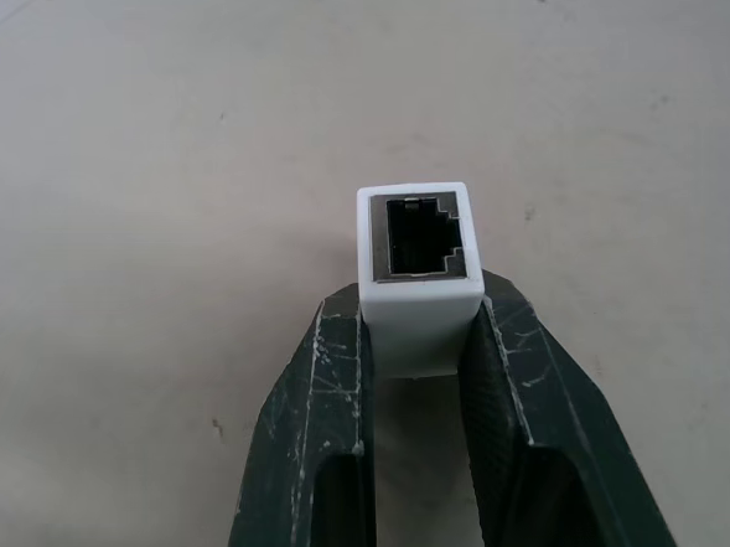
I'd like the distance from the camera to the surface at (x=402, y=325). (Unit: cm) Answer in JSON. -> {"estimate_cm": 7.9}
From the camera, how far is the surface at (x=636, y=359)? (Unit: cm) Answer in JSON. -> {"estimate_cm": 10.0}
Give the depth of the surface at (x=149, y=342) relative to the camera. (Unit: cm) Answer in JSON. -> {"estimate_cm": 10.6}
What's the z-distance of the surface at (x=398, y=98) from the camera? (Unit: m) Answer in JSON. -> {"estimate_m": 0.141}
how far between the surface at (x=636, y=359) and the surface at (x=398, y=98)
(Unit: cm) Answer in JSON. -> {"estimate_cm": 9.2}
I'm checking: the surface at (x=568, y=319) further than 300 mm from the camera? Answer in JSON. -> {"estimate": false}
